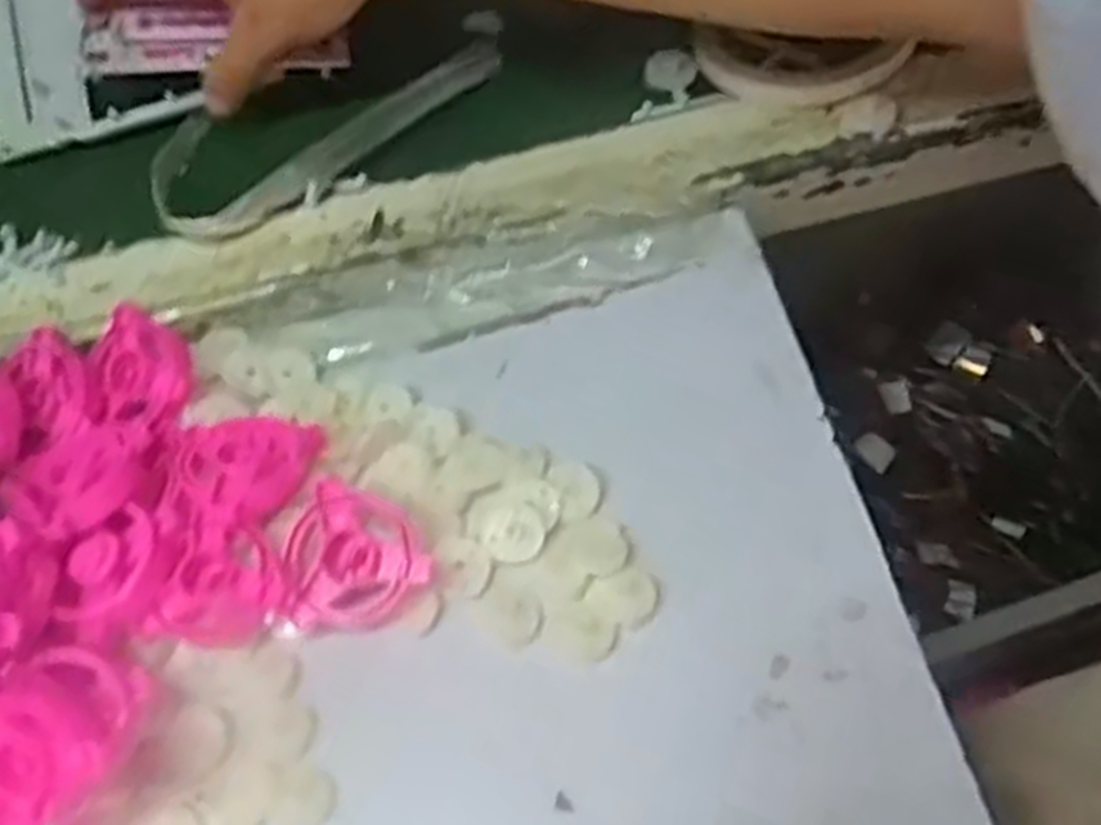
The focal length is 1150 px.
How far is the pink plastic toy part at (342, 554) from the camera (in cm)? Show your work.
Edges: (279, 558), (432, 559)
True span ≈ 5.6 cm
Span in pixels = sqrt((432 - 279)^2 + (559 - 558)^2) = 153 px
Distance from the camera = focal length * true span / span in pixels = 1150 * 5.6 / 153 = 42.1 cm
